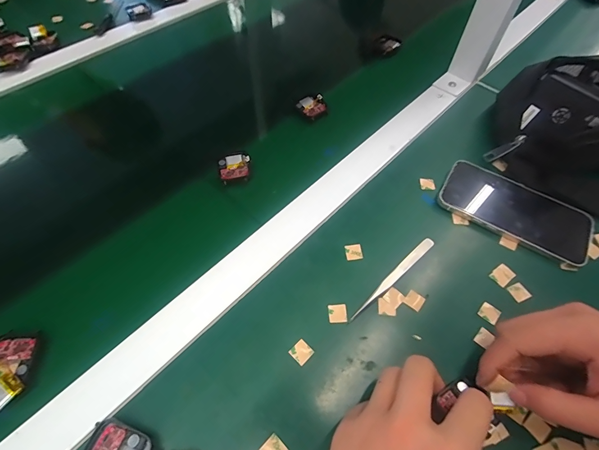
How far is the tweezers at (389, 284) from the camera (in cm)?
31.2
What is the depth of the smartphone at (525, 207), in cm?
35.2
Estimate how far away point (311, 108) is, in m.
0.432
